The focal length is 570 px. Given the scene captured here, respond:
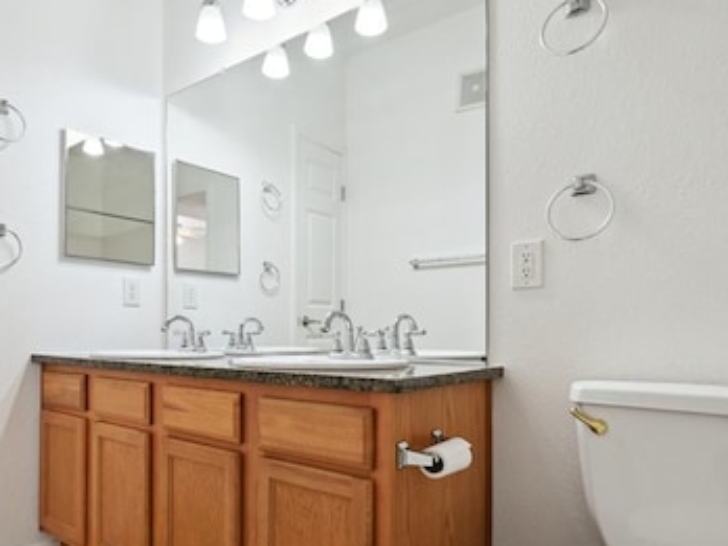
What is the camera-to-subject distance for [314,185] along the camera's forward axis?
6.88 feet

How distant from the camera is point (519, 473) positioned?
155 cm

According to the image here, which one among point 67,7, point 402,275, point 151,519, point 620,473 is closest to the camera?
point 620,473

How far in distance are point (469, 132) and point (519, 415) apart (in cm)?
81

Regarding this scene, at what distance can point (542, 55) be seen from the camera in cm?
163

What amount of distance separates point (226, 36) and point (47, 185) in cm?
93

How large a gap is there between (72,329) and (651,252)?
76.7 inches

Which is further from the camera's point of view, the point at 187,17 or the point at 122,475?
the point at 187,17

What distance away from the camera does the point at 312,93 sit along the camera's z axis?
2.12 metres

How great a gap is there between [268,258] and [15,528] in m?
1.37

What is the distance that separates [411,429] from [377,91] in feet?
3.94

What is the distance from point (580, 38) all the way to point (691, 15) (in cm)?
23

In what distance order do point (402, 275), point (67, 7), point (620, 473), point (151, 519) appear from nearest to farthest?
point (620, 473)
point (151, 519)
point (402, 275)
point (67, 7)

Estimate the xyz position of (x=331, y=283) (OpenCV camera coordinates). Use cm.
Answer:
(-12, 4, 201)

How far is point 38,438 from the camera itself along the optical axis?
198 centimetres

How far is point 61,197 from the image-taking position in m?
2.14

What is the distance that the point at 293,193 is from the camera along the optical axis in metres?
2.15

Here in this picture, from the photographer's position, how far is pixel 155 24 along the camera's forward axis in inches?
102

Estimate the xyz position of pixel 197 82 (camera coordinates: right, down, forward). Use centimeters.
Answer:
(-72, -80, 247)

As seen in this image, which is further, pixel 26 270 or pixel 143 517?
pixel 26 270

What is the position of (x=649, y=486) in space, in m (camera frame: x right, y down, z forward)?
(0.58, 0.44, 1.22)

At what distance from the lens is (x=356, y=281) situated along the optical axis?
1946 millimetres

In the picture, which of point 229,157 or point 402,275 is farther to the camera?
point 229,157
